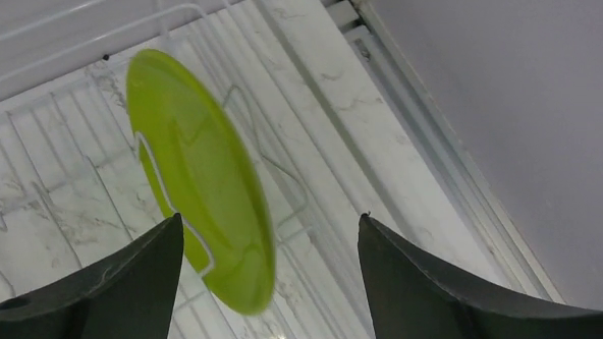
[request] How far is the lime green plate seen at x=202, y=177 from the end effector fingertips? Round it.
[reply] 6 centimetres
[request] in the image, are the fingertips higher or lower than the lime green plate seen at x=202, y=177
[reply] lower
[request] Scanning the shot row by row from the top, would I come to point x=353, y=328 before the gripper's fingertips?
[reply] no
